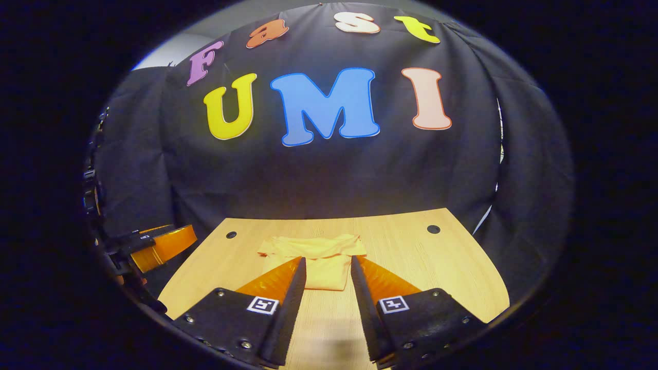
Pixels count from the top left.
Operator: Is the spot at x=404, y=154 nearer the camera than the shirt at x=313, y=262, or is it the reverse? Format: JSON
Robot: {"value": "shirt at x=313, y=262"}
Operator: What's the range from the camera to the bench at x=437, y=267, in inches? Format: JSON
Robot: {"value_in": 13.8}
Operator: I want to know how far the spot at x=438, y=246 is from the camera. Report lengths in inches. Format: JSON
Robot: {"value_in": 17.1}
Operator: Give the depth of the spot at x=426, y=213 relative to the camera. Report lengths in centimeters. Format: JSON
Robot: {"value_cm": 63.5}
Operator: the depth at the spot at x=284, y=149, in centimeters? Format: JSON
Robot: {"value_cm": 57.6}
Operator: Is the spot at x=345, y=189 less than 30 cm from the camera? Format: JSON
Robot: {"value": false}
